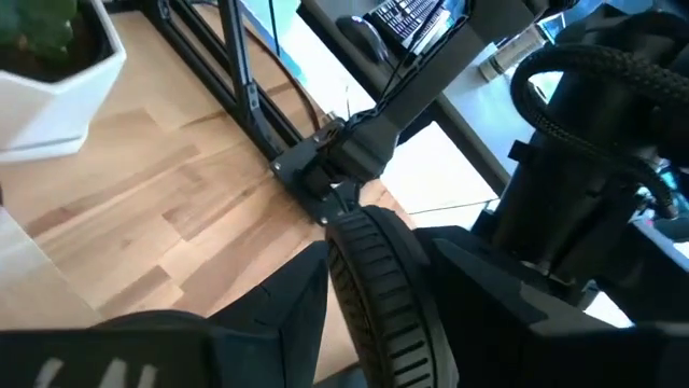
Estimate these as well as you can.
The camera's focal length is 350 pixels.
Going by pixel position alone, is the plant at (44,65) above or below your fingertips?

Above.

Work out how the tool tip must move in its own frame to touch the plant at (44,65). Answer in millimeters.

Left: 253 millimetres, up: 56 millimetres and forward: 195 millimetres.

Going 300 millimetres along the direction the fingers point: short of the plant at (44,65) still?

Nope.

